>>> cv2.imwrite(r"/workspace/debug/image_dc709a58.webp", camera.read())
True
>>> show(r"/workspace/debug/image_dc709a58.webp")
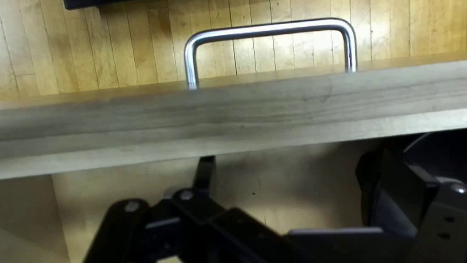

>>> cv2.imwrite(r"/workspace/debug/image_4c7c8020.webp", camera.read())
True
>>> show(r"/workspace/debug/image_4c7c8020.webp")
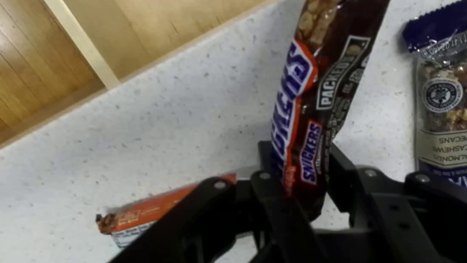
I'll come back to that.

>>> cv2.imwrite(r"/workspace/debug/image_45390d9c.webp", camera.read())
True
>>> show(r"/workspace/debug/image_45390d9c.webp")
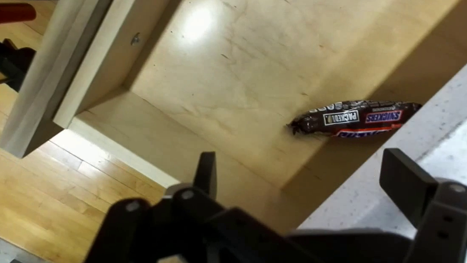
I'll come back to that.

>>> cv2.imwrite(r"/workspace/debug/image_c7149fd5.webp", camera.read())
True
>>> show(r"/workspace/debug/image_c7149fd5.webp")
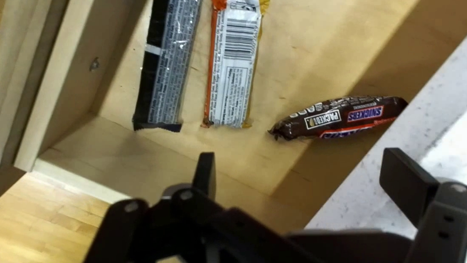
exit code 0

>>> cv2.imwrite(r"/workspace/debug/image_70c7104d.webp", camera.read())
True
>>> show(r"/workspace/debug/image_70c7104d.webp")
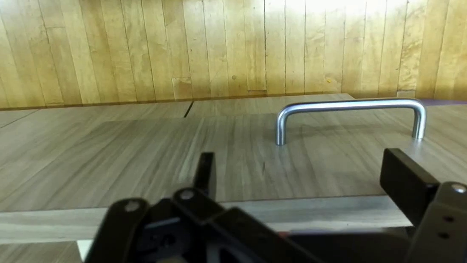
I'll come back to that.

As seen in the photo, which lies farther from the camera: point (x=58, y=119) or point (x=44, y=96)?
Point (x=44, y=96)
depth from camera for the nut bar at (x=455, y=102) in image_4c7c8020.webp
164 mm
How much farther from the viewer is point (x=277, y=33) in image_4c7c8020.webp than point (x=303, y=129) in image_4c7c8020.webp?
39 mm
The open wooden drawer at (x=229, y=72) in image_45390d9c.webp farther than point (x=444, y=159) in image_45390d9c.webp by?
146 mm
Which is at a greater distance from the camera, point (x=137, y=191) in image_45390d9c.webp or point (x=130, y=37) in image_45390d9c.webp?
Point (x=137, y=191) in image_45390d9c.webp
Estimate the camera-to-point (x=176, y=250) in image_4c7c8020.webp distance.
89 mm
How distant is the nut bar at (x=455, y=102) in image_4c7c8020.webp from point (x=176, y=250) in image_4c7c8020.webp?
163 mm
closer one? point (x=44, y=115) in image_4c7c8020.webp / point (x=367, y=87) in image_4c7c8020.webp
Point (x=367, y=87) in image_4c7c8020.webp
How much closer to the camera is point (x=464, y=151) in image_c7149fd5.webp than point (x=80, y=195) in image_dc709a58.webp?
99 mm
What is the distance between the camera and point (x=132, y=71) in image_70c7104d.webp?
939 mm
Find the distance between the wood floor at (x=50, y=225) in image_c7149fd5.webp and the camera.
1264 mm
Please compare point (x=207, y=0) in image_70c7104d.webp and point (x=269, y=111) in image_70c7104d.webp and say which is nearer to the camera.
Point (x=269, y=111) in image_70c7104d.webp
